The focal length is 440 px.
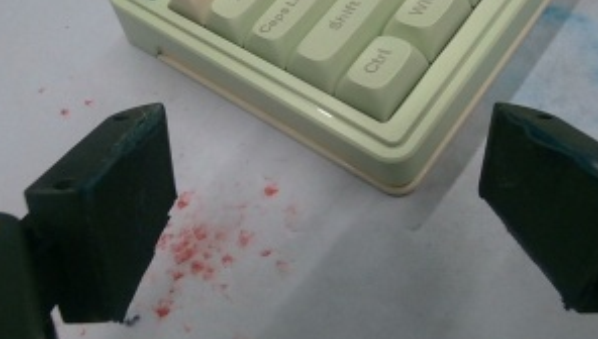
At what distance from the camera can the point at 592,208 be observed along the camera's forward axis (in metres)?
0.073

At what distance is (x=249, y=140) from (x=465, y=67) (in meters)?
0.076

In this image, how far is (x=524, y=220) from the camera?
9.0cm

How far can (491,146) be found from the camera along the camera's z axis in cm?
9.8

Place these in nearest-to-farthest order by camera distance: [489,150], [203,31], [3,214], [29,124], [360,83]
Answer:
1. [3,214]
2. [489,150]
3. [360,83]
4. [203,31]
5. [29,124]

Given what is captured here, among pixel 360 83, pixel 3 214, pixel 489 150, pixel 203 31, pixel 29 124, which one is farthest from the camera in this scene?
pixel 29 124

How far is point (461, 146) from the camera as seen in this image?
0.133m

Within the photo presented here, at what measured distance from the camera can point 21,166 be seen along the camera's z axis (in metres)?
0.186

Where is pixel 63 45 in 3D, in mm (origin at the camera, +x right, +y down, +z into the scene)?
(-117, -62, 216)

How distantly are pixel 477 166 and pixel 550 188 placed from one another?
1.88 inches

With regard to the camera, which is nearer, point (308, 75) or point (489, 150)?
point (489, 150)

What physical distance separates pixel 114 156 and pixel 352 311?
76mm

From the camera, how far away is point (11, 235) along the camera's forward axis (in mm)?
70

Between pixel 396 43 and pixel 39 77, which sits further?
pixel 39 77

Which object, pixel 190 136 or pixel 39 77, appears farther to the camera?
pixel 39 77

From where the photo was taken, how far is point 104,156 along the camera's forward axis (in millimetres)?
81

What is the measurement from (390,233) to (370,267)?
0.012m

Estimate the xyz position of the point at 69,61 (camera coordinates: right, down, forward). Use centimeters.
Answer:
(-10.9, -5.2, 20.9)

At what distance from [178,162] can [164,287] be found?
0.150ft

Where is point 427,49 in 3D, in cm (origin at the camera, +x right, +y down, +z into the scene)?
(3.6, -3.4, 12.3)

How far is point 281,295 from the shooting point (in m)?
0.129

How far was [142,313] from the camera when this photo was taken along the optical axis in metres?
0.140

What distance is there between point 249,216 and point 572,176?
95 millimetres
